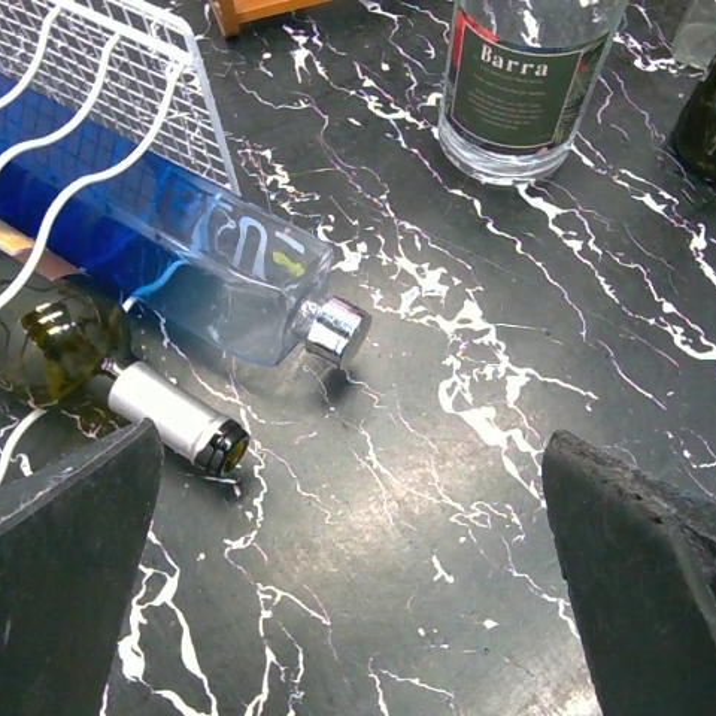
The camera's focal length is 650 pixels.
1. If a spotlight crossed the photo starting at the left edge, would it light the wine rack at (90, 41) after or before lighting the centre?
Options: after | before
before
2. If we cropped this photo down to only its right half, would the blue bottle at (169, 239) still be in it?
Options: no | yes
no
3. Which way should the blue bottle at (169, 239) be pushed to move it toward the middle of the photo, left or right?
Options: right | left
right
